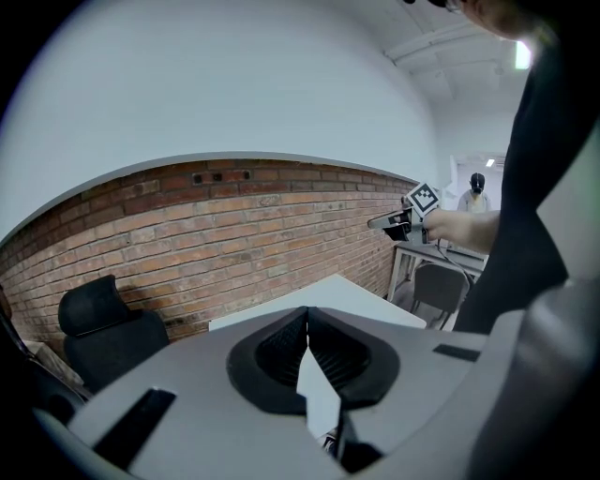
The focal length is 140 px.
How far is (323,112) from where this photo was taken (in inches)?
19.79

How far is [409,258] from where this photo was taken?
1.80m

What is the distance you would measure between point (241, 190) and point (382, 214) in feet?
3.64

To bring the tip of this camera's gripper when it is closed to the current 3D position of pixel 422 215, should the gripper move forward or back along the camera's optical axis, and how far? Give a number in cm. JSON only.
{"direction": "forward", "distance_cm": 16.2}

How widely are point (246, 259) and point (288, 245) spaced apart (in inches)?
8.62

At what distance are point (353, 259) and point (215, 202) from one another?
3.144 ft

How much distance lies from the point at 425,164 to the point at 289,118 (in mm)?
1861

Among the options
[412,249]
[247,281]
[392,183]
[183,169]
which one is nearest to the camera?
[183,169]

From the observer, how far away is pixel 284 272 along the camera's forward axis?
0.74 metres

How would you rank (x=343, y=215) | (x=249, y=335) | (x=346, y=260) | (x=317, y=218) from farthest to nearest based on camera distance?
(x=346, y=260) > (x=343, y=215) > (x=317, y=218) > (x=249, y=335)

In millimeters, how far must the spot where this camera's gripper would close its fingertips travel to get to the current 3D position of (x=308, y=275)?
740

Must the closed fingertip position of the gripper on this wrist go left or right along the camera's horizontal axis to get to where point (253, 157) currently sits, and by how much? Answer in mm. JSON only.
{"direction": "left", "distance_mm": 189}

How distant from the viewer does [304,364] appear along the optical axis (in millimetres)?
397

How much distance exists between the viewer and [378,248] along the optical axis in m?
1.21

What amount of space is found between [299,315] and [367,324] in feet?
0.15

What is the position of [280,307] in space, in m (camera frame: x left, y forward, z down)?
(0.109, 0.679, 0.343)

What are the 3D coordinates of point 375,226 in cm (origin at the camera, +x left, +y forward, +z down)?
(-19.3, 34.8, -3.6)

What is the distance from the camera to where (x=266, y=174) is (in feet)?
1.93

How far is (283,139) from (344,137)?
0.34 metres

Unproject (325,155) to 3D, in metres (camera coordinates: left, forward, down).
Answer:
(-0.103, 0.558, -0.370)

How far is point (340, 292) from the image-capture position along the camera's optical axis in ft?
2.50

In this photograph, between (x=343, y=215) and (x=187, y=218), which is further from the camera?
(x=343, y=215)

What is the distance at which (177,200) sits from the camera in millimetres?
429

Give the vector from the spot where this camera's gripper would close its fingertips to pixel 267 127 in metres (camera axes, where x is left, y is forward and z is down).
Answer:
(0.128, 0.301, -0.449)

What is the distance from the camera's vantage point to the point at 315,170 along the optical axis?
2.319 feet

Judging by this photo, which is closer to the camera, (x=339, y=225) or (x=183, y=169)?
(x=183, y=169)
